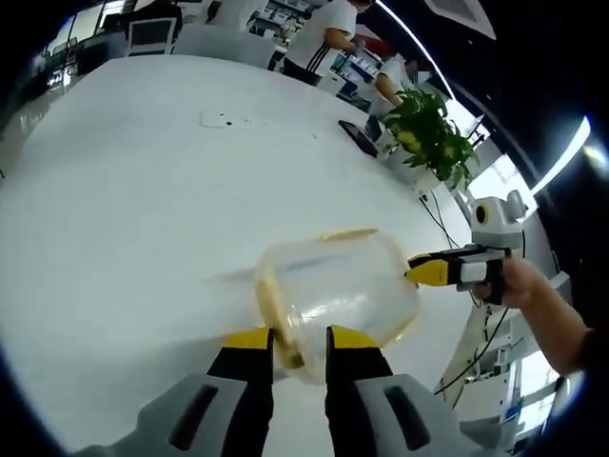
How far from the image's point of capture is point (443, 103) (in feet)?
1.40

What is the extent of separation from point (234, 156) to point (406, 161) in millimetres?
514

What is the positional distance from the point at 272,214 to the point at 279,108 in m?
0.36

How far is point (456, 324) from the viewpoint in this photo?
0.38 m

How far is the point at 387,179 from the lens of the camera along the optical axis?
1.779 ft

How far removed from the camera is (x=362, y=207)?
373 mm

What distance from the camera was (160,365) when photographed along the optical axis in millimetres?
109

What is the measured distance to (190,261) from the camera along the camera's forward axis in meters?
0.17

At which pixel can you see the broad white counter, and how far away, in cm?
(143, 209), 16.5 cm

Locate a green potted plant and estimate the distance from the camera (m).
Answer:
[428,129], 0.462 m

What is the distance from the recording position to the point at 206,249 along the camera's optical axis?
186 mm

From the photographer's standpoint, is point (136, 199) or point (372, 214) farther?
point (372, 214)

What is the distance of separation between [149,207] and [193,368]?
0.17m

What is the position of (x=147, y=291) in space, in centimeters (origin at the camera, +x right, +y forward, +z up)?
(-13.6, 13.5, -4.9)

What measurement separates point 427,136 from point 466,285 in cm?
51.7

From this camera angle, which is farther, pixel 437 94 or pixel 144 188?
pixel 437 94

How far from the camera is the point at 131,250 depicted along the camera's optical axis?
14.1 centimetres

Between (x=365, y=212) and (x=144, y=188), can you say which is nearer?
(x=144, y=188)

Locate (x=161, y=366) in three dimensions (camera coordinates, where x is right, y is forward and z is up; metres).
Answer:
(-0.116, 0.109, -0.107)
